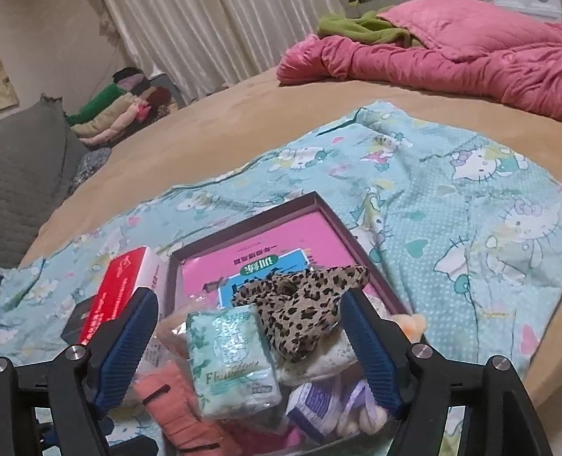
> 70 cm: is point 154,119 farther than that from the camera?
yep
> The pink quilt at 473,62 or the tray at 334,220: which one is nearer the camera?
the tray
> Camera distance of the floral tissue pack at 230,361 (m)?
0.171 m
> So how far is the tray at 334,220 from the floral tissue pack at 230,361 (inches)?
9.2 in
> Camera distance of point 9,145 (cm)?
92.0 cm
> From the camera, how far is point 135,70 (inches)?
88.8 in
